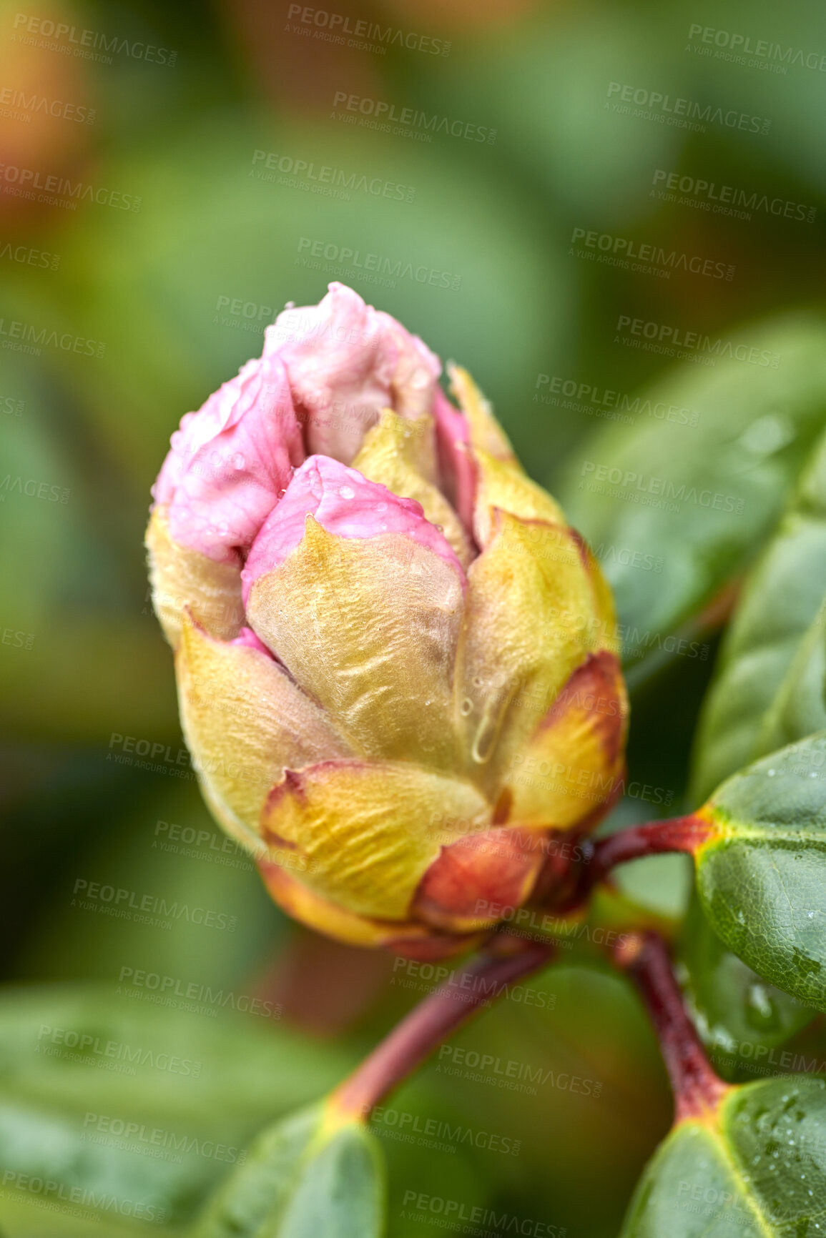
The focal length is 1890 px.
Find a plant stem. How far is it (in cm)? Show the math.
Position in the image: (435, 1023)
Edges: (336, 1109), (544, 943)
Span in pixels = sqrt((544 - 336)^2 + (1109 - 943)^2) = 266 px
True span: about 1.7 cm
Distance = focal length * true span / span in pixels = 1890 * 1.7 / 266 = 12.1 cm
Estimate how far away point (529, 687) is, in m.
0.103
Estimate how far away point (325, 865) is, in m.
0.103
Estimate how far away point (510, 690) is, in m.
0.103
